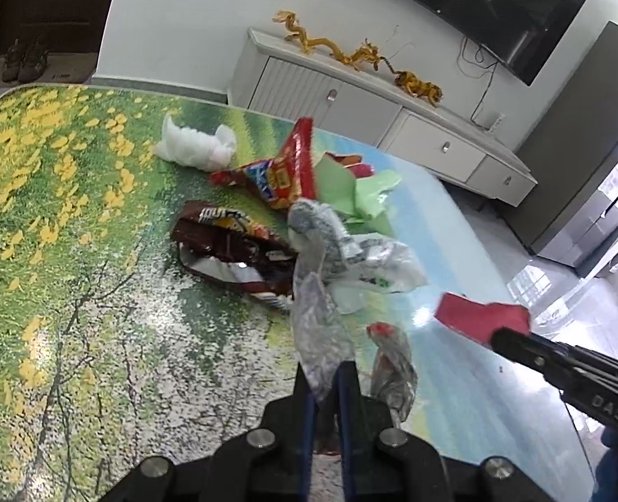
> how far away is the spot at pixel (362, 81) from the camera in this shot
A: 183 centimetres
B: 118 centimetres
B
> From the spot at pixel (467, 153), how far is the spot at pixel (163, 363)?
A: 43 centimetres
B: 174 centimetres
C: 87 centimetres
B
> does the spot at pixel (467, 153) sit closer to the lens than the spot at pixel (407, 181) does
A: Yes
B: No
B
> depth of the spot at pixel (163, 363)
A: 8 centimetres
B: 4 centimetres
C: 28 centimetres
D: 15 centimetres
D
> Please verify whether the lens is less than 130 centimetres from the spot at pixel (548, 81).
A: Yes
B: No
B
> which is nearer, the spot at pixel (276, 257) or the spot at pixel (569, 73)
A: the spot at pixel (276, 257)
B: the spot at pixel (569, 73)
A
